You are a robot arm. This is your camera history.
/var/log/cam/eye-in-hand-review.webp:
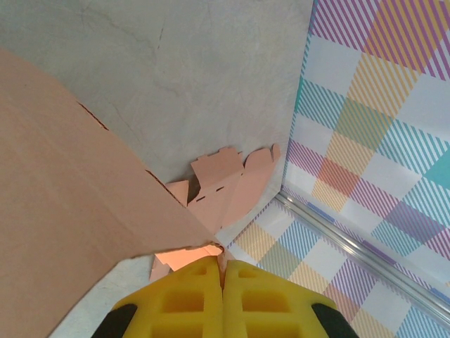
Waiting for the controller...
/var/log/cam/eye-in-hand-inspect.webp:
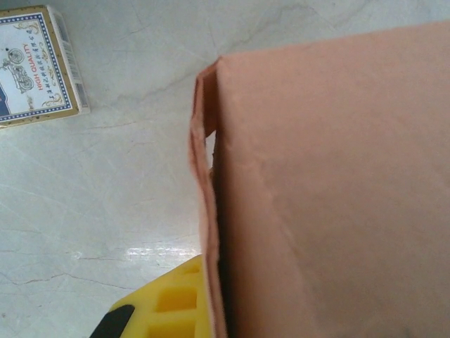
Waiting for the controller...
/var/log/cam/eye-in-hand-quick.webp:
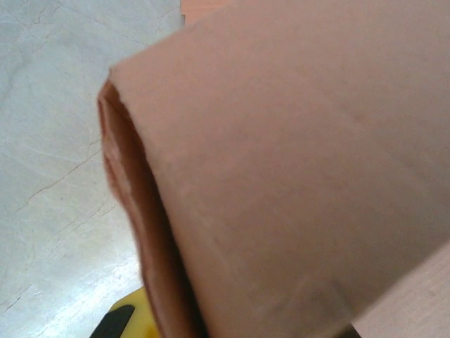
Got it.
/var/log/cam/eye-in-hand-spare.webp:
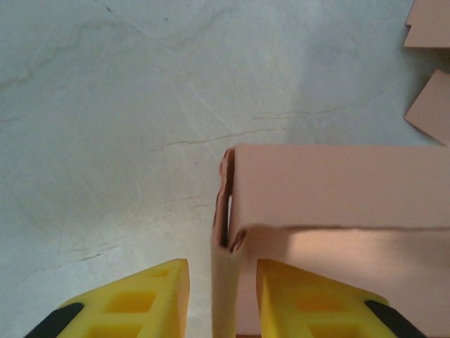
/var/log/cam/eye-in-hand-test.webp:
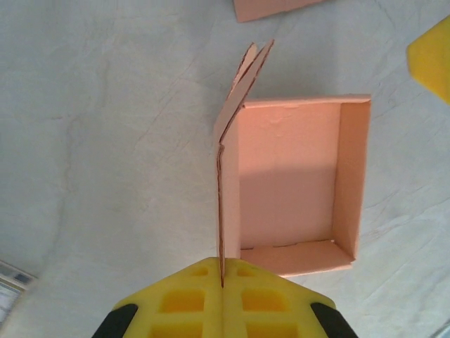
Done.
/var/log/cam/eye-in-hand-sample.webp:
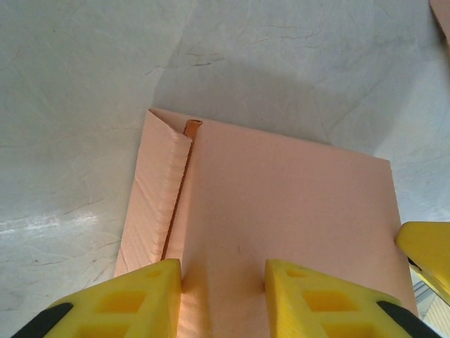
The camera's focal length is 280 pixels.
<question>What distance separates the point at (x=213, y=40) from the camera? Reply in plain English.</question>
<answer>0.129 m, roughly.</answer>
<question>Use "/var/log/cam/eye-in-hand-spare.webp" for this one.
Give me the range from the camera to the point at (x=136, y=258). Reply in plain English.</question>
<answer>0.129 m.</answer>
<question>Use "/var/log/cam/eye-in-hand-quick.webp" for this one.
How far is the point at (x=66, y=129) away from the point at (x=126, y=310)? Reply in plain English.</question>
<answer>They're about 0.141 m apart.</answer>
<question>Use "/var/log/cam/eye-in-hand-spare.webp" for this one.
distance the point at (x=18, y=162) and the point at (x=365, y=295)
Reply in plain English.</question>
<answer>I'd say 0.132 m.</answer>
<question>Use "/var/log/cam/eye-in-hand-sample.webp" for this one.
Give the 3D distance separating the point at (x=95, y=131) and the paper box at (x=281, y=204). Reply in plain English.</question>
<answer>I'd say 0.086 m.</answer>
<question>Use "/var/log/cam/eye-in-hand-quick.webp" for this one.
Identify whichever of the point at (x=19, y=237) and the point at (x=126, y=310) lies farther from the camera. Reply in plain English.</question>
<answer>The point at (x=19, y=237) is more distant.</answer>
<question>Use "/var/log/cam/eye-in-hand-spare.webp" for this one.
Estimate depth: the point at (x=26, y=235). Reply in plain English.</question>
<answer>Roughly 0.115 m.</answer>
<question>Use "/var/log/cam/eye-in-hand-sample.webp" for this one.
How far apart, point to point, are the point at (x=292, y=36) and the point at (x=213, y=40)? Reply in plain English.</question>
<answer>Somewhere around 0.050 m.</answer>
